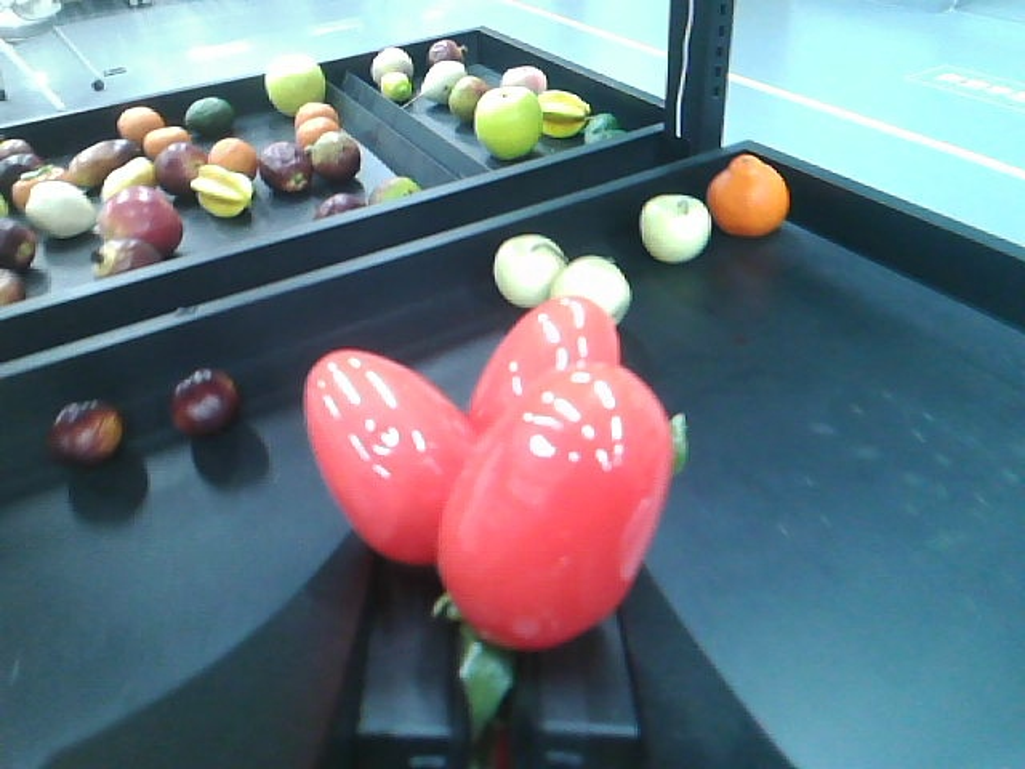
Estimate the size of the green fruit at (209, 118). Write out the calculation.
Physical span ≈ 7.0 cm
Endpoints: (209, 96), (209, 136)
Span in the image = 136 - 96 = 40 px
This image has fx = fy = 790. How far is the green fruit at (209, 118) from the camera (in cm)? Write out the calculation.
Distance from the camera = focal length × physical span / span in the image = 790 × 7.0 / 40 = 138.2 cm
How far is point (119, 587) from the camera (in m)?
0.630
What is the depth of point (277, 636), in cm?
8.7
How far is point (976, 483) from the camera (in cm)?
63.3
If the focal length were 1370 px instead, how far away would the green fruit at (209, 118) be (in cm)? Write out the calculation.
Distance from the camera = focal length × physical span / span in the image = 1370 × 7.0 / 40 = 239.8 cm
